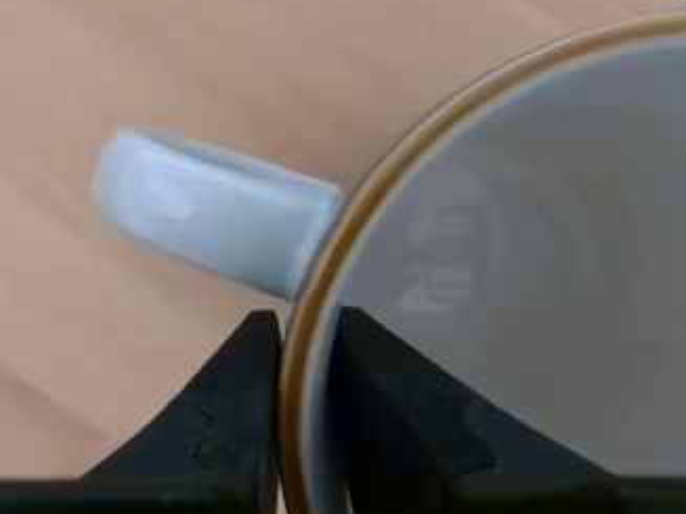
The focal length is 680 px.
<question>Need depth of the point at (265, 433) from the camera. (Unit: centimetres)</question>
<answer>7.0</answer>
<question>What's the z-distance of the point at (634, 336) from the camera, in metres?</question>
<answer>0.140</answer>
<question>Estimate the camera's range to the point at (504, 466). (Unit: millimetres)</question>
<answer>64</answer>
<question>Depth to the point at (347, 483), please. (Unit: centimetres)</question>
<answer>9.7</answer>
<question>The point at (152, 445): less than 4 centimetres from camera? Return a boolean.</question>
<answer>false</answer>
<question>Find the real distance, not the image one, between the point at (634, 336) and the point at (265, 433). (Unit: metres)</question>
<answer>0.094</answer>
